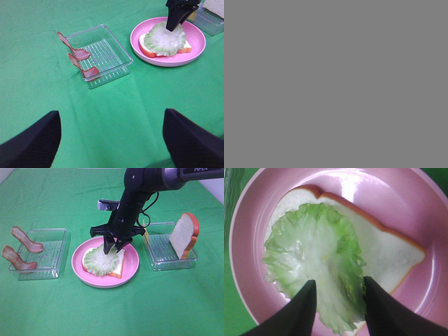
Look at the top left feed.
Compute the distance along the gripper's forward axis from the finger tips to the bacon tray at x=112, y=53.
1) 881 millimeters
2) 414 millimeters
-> 2) 414 millimeters
